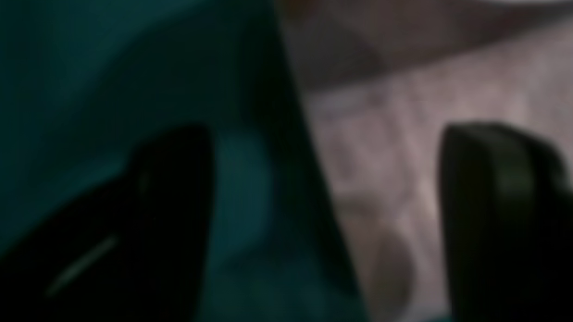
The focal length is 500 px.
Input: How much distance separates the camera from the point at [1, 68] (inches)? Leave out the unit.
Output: 5.7
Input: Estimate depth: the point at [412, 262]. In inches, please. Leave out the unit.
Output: 5.2
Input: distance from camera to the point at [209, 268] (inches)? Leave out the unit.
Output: 5.7
